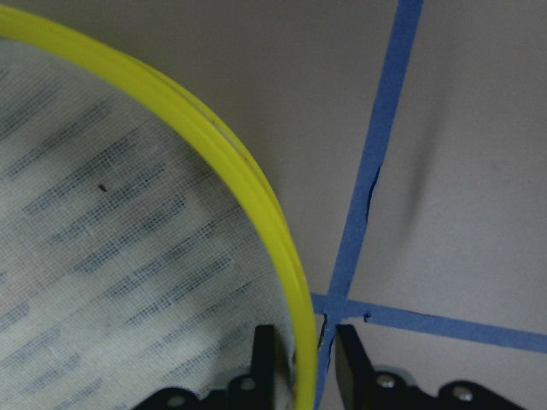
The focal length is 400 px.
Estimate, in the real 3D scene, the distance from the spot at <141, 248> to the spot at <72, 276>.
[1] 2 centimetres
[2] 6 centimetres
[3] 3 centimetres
[3]
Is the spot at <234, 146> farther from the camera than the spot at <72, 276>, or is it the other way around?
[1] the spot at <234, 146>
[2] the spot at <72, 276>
[2]
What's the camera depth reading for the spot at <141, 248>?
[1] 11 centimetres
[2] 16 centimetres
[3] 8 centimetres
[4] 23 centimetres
[2]
